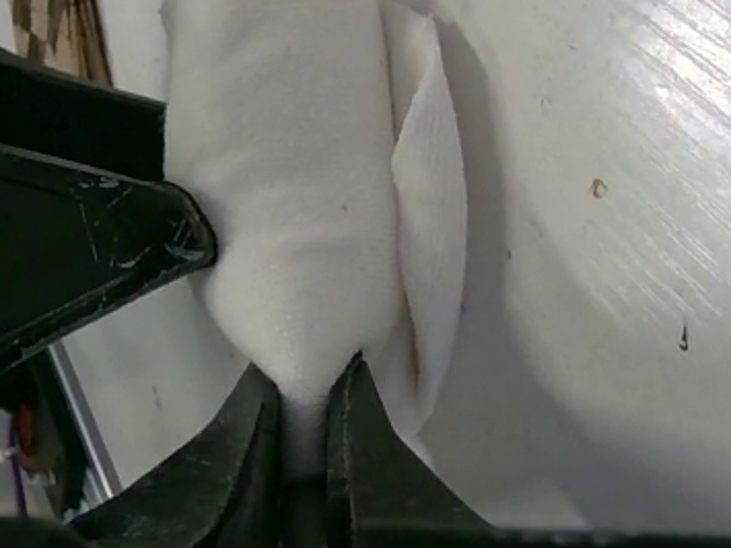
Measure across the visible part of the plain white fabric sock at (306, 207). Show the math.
Real size ≈ 4.4 cm
Edges: (215, 227), (461, 175)
Size in pixels = √((461 - 215)² + (227 - 175)²) = 251 px
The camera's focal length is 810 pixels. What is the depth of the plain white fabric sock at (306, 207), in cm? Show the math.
Distance = focal length · real size / size in pixels = 810 · 4.4 / 251 = 14.2 cm
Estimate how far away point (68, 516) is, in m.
0.436
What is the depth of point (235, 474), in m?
0.089
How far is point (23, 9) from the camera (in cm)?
33.6
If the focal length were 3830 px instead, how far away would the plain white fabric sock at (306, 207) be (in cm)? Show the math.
Distance = focal length · real size / size in pixels = 3830 · 4.4 / 251 = 67.1 cm
